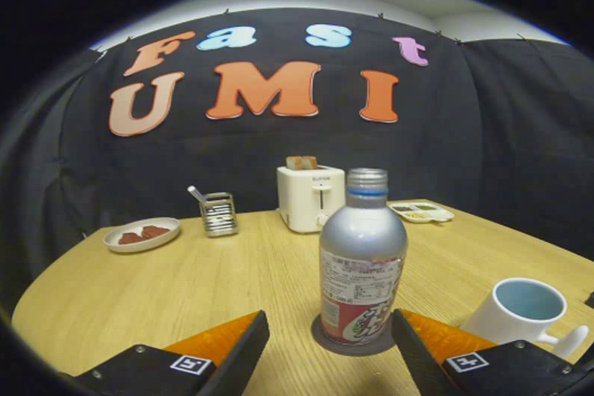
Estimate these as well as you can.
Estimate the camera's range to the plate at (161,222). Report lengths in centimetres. 52.2 centimetres
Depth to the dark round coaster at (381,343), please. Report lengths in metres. 0.192 metres
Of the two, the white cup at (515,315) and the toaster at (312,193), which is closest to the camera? the white cup
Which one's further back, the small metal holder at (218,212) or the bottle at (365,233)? the small metal holder
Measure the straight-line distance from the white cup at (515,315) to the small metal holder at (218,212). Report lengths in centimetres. 49.1 centimetres
